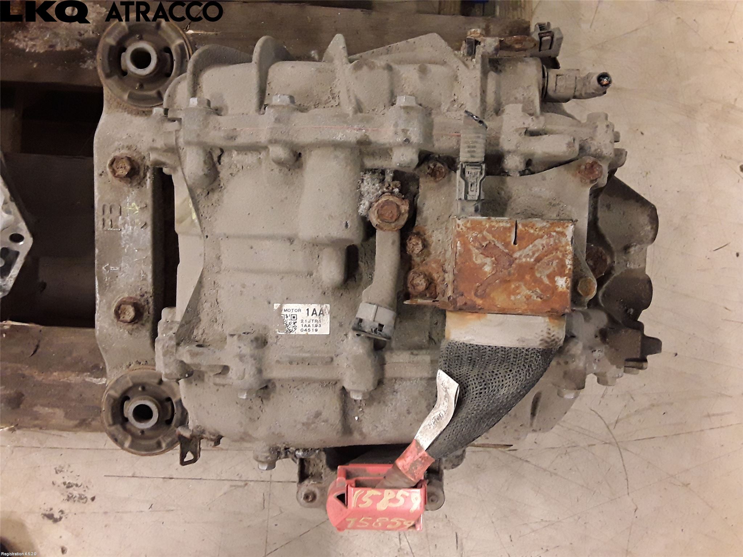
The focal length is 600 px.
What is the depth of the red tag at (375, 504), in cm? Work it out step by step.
Edges: (326, 498), (426, 498)
Physical size ~ 9.6 cm
Size in pixels = 426 - 326 = 100 px
Distance = focal length * physical size / size in pixels = 600 * 9.6 / 100 = 57.6 cm
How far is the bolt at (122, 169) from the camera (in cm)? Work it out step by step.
Edges: (107, 167), (137, 167)
Physical size ~ 2.7 cm
Size in pixels = 137 - 107 = 30 px
Distance = focal length * physical size / size in pixels = 600 * 2.7 / 30 = 54.0 cm
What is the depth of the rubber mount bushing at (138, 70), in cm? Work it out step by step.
Edges: (96, 55), (190, 55)
Physical size ~ 8.6 cm
Size in pixels = 190 - 96 = 94 px
Distance = focal length * physical size / size in pixels = 600 * 8.6 / 94 = 54.9 cm
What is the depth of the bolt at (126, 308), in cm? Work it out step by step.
Edges: (113, 310), (142, 310)
Physical size ~ 2.7 cm
Size in pixels = 142 - 113 = 29 px
Distance = focal length * physical size / size in pixels = 600 * 2.7 / 29 = 55.9 cm
